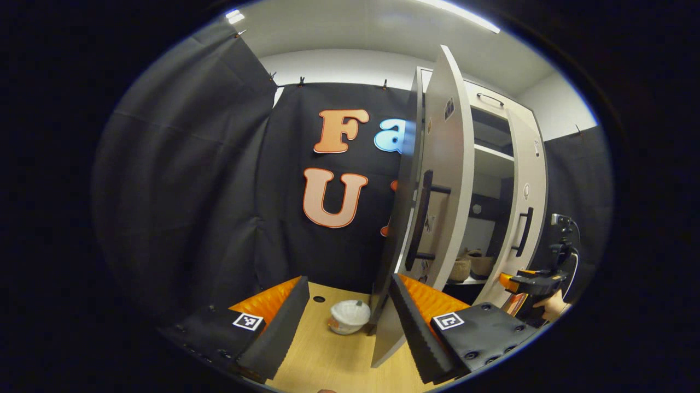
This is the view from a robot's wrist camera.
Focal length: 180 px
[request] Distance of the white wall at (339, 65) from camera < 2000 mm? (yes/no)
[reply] Yes
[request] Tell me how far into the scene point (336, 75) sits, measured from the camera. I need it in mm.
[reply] Around 946 mm
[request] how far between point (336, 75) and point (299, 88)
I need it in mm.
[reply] Around 292 mm
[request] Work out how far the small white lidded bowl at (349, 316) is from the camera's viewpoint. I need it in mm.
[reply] Around 424 mm
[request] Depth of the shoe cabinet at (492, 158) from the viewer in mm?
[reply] Around 440 mm
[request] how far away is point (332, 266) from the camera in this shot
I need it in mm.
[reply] Around 852 mm
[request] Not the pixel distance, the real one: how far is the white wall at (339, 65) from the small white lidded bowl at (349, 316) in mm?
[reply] Around 1639 mm
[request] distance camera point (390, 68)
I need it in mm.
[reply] Around 878 mm
